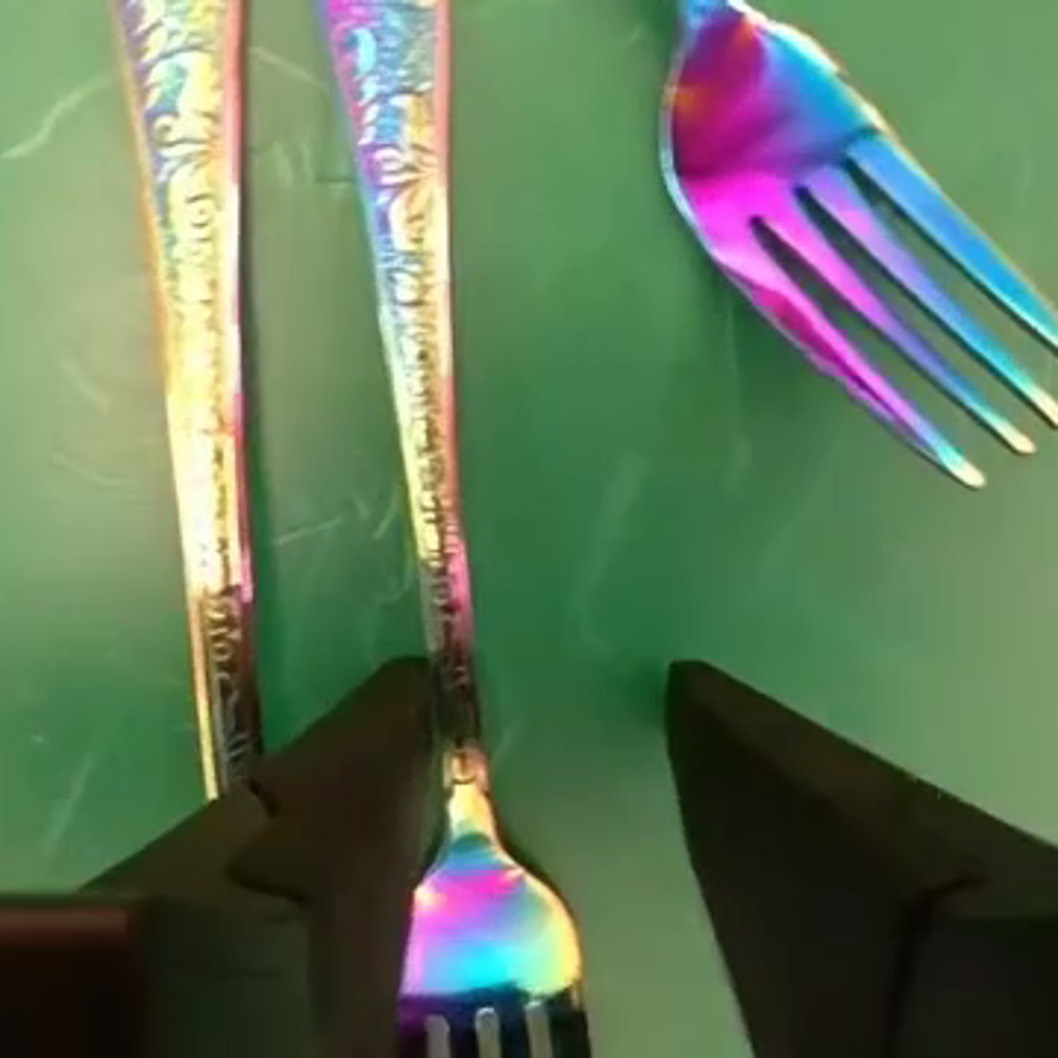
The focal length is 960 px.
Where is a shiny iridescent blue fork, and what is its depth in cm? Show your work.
Pixel: (783, 151)
Endpoints: (772, 319), (925, 178)
Size in the image = √((925 − 772)² + (319 − 178)²) = 208 px
Physical size ≈ 2.0 cm
Depth = focal length × physical size ÷ size in the image = 960 × 2.0 ÷ 208 = 9.2 cm
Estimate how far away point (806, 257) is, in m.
0.094
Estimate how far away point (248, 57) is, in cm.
9.1
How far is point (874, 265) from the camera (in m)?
0.095
